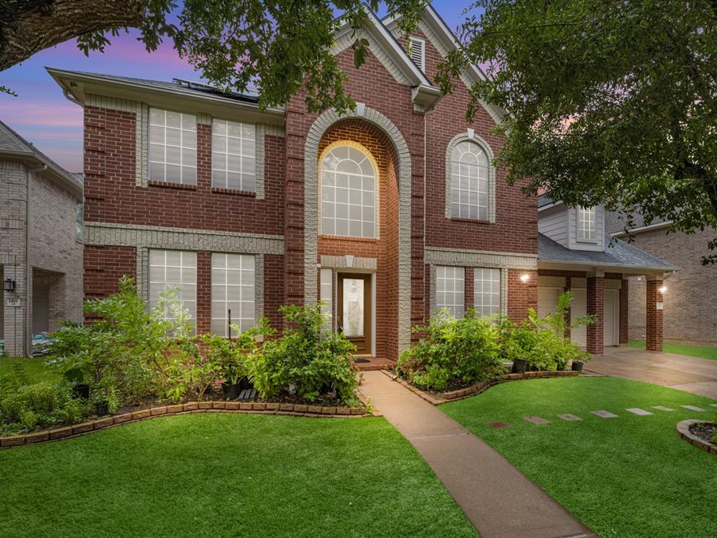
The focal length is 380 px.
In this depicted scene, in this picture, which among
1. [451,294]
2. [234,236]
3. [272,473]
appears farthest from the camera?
[451,294]

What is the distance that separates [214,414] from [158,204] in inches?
208

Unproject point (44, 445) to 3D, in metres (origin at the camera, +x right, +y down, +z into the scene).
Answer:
(-3.79, 2.14, 4.82)

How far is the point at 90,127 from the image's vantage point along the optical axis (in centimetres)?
843

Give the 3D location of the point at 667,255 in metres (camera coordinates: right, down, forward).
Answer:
(15.40, -0.65, 18.40)

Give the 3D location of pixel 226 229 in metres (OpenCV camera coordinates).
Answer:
(-3.15, -0.96, 9.36)

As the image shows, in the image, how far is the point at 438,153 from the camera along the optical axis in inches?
434

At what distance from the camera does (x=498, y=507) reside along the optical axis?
369cm

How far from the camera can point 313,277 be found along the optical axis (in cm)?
920

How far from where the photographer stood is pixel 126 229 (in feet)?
28.4

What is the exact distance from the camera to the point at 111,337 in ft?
20.4

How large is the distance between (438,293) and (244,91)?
23.4 feet

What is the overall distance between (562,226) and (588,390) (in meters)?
8.47

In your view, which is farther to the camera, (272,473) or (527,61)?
(527,61)

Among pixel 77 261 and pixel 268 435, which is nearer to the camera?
pixel 268 435

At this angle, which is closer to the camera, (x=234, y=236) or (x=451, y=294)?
(x=234, y=236)

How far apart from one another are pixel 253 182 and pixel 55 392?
5.88 metres

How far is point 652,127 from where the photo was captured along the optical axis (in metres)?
5.28

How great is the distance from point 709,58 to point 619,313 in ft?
44.0

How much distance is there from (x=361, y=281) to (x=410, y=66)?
575 centimetres

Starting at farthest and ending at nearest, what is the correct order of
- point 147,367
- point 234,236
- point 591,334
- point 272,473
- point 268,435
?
point 591,334 > point 234,236 > point 147,367 > point 268,435 > point 272,473

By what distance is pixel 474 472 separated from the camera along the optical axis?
4.37m

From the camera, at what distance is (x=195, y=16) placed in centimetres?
577
